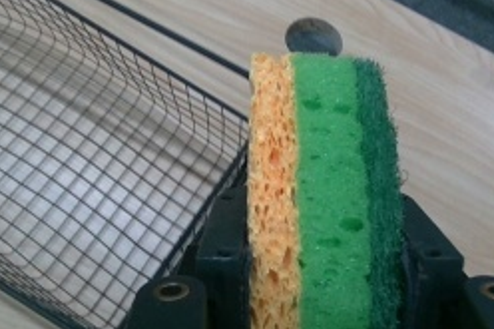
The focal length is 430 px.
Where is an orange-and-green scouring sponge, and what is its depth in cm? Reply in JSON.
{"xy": [323, 158], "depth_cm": 8.0}
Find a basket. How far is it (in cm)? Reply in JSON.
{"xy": [52, 168], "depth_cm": 29.8}
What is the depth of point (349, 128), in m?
0.08
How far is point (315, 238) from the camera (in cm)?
7.6
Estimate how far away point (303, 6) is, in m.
0.38
